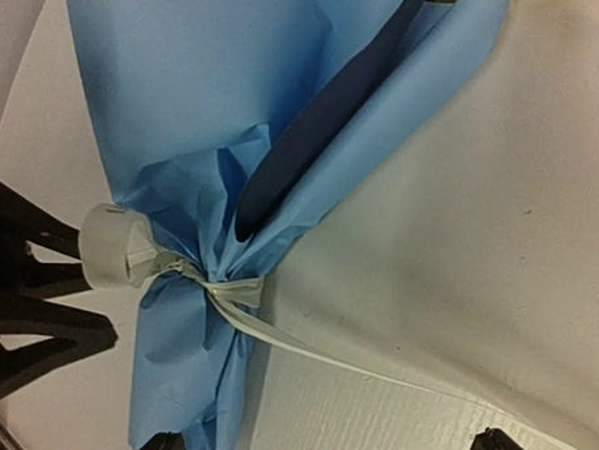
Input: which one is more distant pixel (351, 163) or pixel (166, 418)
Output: The farther one is pixel (166, 418).
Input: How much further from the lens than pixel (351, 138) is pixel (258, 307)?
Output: 3.1 inches behind.
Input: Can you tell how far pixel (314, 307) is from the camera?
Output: Estimated at 10.8 inches.
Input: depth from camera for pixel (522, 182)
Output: Its depth is about 8.9 inches.
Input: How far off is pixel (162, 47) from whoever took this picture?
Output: Roughly 7.0 inches from the viewpoint.
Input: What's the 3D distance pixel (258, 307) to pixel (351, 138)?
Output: They're about 5.1 inches apart.
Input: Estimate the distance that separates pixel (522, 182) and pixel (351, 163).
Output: About 3.8 inches, straight-line.
